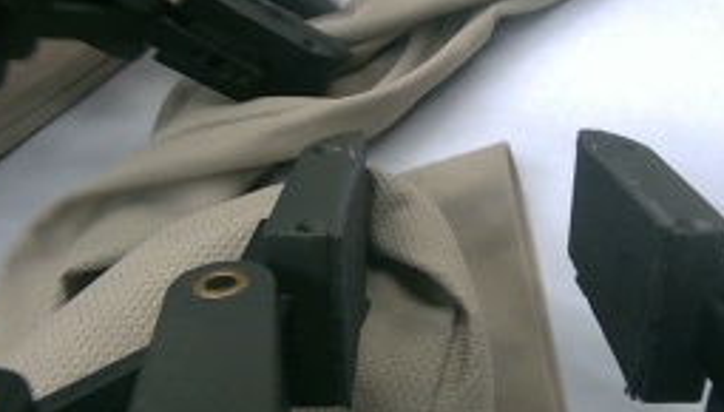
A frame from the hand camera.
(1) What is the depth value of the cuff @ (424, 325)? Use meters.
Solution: 0.101
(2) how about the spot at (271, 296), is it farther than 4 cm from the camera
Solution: Yes
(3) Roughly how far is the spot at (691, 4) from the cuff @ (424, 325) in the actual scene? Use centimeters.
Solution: 12.2
